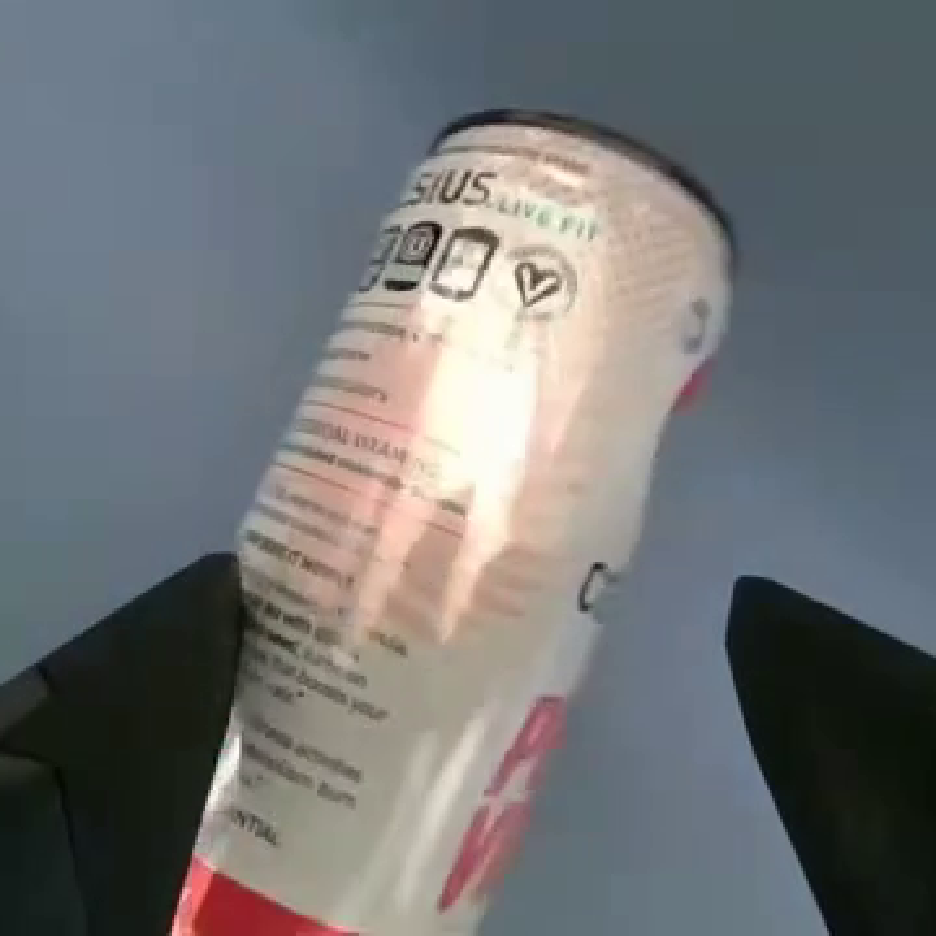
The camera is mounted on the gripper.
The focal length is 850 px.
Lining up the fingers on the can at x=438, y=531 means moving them 7 mm to the left and 15 mm up.
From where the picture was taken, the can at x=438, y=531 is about 99 mm away.
